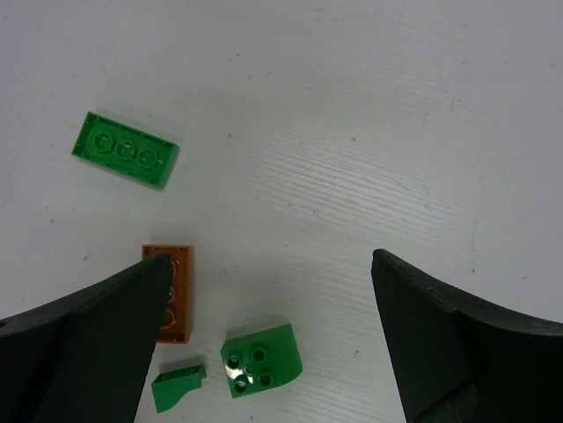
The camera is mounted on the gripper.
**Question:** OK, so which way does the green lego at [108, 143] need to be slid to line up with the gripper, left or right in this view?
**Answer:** Right.

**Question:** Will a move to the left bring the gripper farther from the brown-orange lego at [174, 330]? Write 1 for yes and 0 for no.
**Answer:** 0

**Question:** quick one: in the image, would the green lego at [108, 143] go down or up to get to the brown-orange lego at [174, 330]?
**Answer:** Down.

